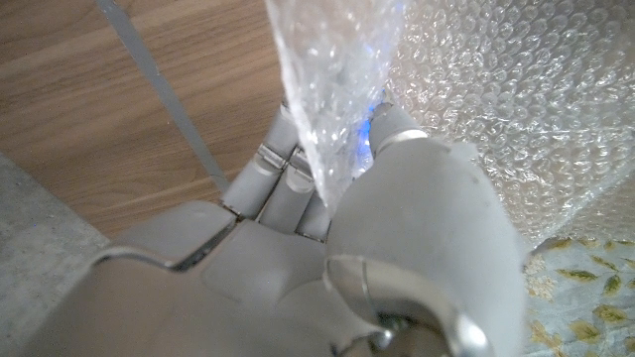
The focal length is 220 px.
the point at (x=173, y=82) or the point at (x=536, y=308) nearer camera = point at (x=173, y=82)
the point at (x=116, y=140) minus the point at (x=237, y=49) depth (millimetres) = 40
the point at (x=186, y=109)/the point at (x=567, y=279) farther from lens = point at (x=567, y=279)
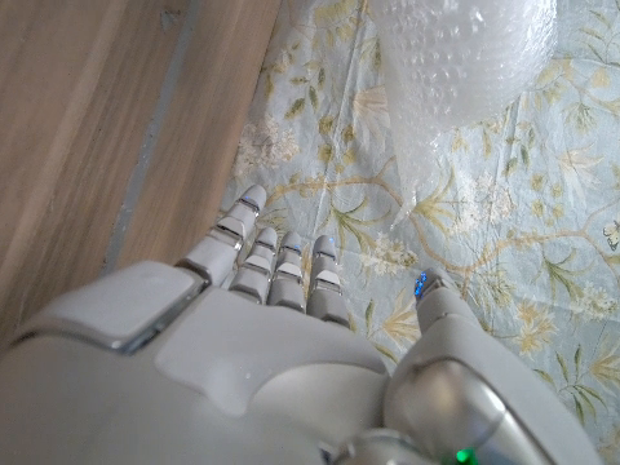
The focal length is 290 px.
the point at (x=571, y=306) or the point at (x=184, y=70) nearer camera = point at (x=184, y=70)
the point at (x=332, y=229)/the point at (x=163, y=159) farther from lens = point at (x=332, y=229)
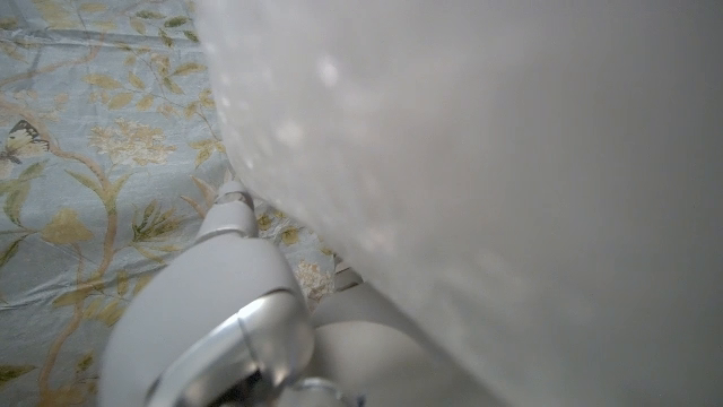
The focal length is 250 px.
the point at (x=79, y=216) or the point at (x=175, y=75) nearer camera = point at (x=79, y=216)
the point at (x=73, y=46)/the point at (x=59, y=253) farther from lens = point at (x=73, y=46)
